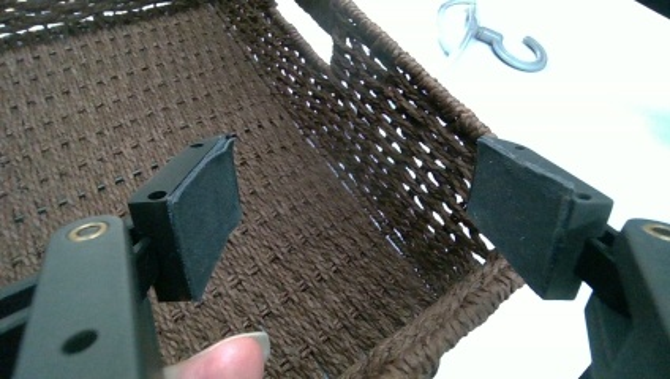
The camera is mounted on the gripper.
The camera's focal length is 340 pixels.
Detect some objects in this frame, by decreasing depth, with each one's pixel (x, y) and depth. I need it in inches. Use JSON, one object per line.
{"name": "gray metal hook", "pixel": [487, 35], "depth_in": 15.4}
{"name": "brown woven basket", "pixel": [356, 248], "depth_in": 9.1}

